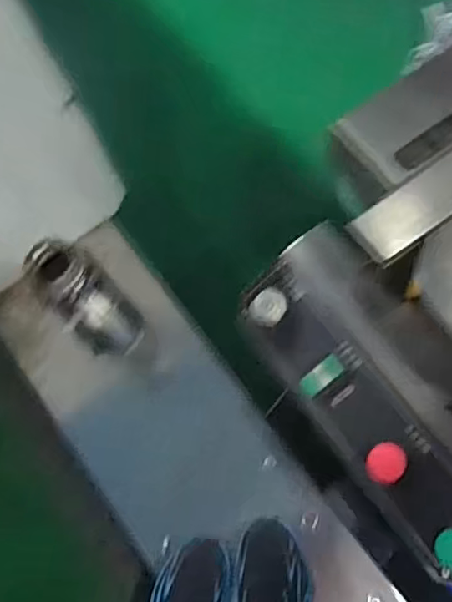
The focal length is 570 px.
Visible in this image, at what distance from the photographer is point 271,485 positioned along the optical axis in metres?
0.76

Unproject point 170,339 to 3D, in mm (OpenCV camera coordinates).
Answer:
(-81, 59, 851)

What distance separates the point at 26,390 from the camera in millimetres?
884

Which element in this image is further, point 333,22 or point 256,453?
point 333,22

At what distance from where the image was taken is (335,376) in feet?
2.12

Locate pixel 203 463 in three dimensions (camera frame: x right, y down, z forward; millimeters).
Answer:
(-31, 231, 792)

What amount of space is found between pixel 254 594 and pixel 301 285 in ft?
1.23

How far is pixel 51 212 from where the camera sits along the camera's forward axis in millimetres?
912

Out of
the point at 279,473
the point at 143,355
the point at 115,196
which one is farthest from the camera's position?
the point at 115,196

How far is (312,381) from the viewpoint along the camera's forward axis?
64.9cm

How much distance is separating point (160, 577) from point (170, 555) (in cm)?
3.5

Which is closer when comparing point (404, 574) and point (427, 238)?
point (427, 238)

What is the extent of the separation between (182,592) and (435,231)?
51.1 centimetres

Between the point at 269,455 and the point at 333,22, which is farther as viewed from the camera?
the point at 333,22

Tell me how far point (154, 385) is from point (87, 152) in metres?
0.36

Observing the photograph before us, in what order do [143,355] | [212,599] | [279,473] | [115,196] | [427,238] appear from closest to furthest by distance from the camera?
[427,238], [212,599], [279,473], [143,355], [115,196]

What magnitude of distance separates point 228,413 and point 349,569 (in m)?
0.27

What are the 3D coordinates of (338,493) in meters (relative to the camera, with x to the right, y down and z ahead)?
(0.155, 0.265, 0.752)

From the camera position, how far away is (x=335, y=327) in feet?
2.18

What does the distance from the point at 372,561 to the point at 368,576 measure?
2.0cm

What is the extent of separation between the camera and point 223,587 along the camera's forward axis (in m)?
0.69

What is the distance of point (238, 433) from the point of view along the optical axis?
2.582 feet

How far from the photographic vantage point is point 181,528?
0.77m
